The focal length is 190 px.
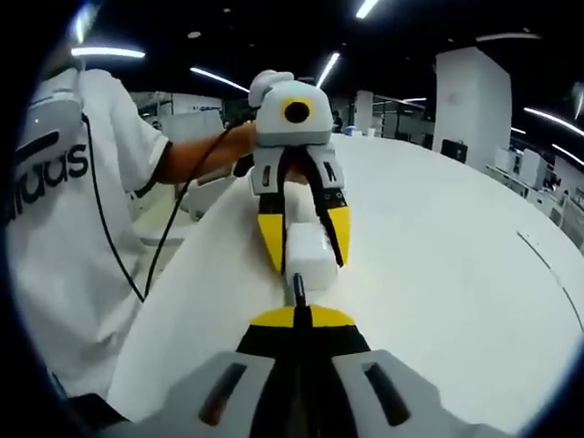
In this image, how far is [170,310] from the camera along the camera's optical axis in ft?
0.39

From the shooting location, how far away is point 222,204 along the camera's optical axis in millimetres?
286

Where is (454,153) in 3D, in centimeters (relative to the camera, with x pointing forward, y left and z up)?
(191.0, -213.7, 96.5)

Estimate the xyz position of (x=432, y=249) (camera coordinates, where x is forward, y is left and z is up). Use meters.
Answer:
(0.186, -0.154, -0.031)

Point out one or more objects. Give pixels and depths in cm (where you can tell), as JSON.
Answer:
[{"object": "plug", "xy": [297, 288], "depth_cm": 12.8}, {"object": "adapter", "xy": [312, 251], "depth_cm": 14.0}, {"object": "black cord", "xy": [113, 248]}]

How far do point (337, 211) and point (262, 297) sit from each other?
9.7 centimetres

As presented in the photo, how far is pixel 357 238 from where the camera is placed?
208 mm

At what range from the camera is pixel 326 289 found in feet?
0.48

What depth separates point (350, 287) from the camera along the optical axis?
0.486 ft

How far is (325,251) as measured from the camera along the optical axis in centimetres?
14.0

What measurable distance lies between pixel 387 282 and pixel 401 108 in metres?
6.50

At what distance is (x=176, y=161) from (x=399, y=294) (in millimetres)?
382

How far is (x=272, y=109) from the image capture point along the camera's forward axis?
0.16m

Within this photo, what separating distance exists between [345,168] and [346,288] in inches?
15.76

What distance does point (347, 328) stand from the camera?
0.08 m

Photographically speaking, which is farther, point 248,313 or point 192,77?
point 192,77

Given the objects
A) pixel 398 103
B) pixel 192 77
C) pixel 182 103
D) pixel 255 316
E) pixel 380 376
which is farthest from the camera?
pixel 398 103

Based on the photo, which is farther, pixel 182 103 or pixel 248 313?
pixel 182 103
